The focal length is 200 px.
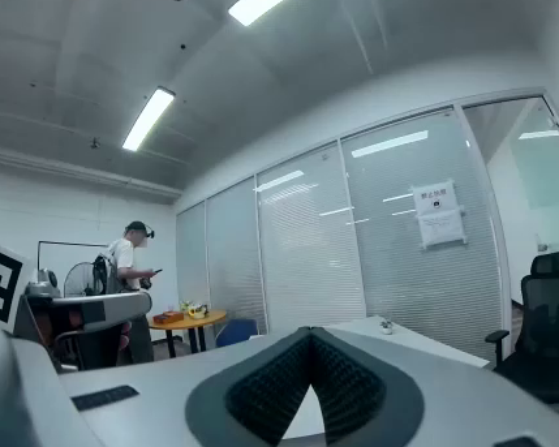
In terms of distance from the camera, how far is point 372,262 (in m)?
1.53

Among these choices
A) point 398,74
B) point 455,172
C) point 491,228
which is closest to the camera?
point 491,228

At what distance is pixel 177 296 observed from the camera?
3752 millimetres

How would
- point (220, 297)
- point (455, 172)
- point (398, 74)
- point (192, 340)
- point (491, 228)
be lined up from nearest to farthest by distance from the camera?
point (491, 228), point (455, 172), point (398, 74), point (192, 340), point (220, 297)

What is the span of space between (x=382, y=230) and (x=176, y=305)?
400.0 cm

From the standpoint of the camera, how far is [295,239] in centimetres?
206.6

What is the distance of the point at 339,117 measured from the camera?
1933mm

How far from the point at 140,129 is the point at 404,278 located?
11.168 feet

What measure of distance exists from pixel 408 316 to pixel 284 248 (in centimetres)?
138.4

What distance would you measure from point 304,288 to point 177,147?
3.95 m

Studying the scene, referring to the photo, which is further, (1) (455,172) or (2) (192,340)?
(2) (192,340)

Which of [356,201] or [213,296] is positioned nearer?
[356,201]

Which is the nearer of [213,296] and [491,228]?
[491,228]

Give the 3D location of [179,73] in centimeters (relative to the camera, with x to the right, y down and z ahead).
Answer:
(-150.3, -214.0, 238.4)

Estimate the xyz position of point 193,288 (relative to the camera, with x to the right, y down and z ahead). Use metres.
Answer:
(-1.545, 1.128, 3.322)

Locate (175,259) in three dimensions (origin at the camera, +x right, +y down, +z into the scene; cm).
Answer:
(-220.8, 73.9, 396.5)

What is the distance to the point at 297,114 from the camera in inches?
91.17

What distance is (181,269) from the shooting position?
3.69 meters

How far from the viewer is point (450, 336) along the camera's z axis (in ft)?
3.39

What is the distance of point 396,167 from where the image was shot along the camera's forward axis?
1498mm

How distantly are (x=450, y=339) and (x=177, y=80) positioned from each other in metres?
4.40

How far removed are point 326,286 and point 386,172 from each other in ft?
3.88

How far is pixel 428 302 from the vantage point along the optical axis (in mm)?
1197
